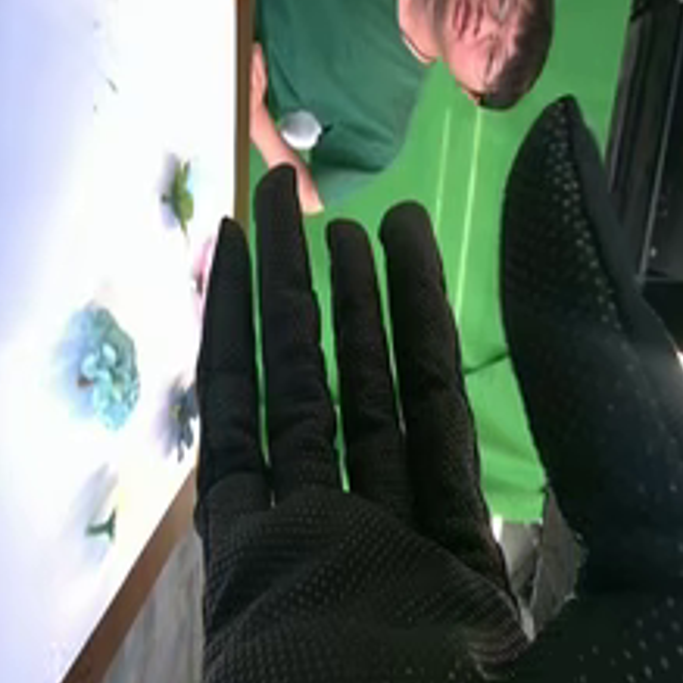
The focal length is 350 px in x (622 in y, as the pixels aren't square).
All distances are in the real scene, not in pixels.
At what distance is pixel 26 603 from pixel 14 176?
13.1 centimetres

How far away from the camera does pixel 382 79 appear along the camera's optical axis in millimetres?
801

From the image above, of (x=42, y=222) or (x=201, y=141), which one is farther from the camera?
(x=201, y=141)

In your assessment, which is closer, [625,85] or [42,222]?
[42,222]

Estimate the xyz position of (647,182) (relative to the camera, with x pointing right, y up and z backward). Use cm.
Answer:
(186.9, 54.8, -210.8)

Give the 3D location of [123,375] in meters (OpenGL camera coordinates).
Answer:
(-0.135, -0.012, -0.218)

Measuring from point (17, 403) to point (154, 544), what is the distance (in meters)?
0.16

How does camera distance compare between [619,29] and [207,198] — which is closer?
[207,198]

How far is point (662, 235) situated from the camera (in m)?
2.05

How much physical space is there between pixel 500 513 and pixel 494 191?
772 millimetres

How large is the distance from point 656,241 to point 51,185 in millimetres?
2830

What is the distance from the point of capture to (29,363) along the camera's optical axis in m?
0.19

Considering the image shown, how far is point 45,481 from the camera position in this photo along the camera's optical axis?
0.669 ft

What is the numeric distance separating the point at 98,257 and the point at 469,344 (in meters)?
1.36

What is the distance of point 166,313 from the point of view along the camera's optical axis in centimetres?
31.3

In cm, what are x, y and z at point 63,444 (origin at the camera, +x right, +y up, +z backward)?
(-16.9, -3.5, -21.5)

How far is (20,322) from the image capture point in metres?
0.18

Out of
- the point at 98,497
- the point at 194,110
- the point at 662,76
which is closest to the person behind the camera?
the point at 98,497

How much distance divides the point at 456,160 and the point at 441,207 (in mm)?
110

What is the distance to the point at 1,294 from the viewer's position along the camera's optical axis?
0.17m

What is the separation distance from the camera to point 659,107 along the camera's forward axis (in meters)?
2.01

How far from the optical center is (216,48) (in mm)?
368

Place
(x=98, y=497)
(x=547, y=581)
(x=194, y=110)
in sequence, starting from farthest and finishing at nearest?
(x=547, y=581), (x=194, y=110), (x=98, y=497)
